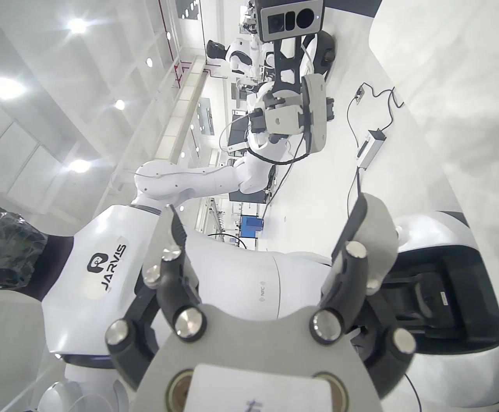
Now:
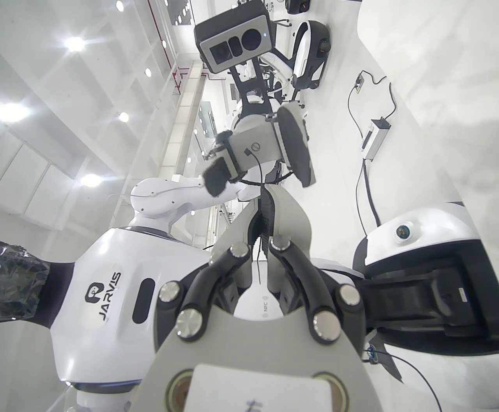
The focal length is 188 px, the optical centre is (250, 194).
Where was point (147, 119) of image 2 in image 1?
[144, 110]
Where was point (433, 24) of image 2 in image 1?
[442, 38]
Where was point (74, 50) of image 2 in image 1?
[76, 32]
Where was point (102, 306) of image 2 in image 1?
[105, 276]
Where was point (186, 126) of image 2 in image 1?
[183, 121]
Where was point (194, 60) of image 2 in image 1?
[197, 55]
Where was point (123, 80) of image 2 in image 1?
[124, 67]
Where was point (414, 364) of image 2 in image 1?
hidden
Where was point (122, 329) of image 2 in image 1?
[124, 300]
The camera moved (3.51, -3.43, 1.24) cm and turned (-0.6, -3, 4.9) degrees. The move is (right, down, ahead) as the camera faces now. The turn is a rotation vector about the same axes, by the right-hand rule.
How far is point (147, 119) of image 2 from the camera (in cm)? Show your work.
In image 1: (144, 110)
Lens distortion: small
Corrected for the turn = (144, 110) rotated by (0.6, 3, -4.9) degrees = (150, 119)
Shift in x = 150 - 147 = 3 px, too small to triangulate
Depth by eye: about 475.0 cm
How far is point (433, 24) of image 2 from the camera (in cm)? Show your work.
In image 1: (442, 38)
Lens distortion: too large to triangulate
Depth by eye: about 19.7 cm
